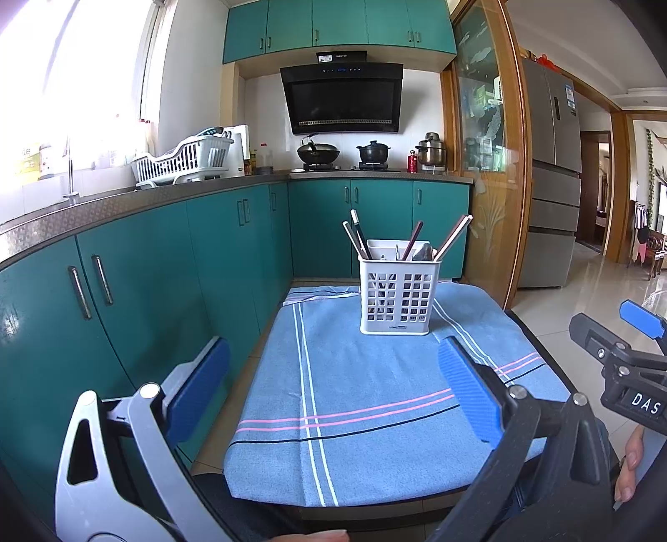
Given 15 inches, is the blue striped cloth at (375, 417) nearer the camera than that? yes
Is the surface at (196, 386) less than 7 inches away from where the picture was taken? yes
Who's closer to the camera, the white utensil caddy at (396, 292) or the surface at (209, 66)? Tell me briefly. That's the white utensil caddy at (396, 292).
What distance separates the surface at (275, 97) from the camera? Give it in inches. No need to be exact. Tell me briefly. Maybe 73 inches.
